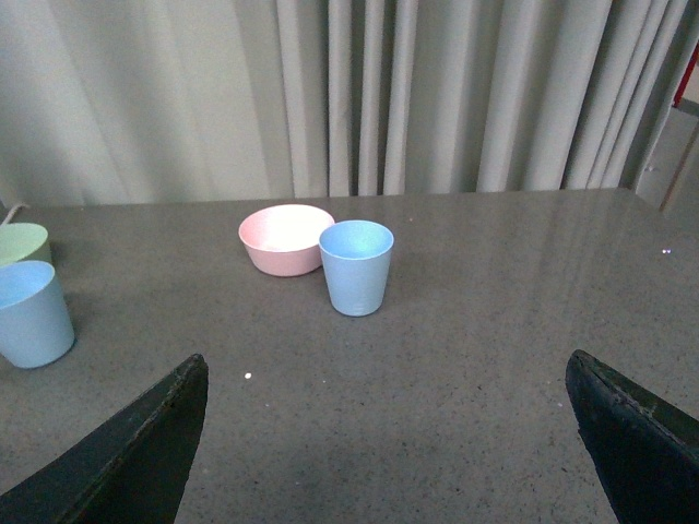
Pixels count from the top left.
point (255, 254) distance from lens: 0.526 metres
nearest pick (point (652, 457), point (10, 358)): point (652, 457)
far object point (335, 284) vs point (206, 283): point (206, 283)
point (58, 386) z distance from camera: 0.393 metres
dist point (249, 23) to point (58, 386): 0.490 metres
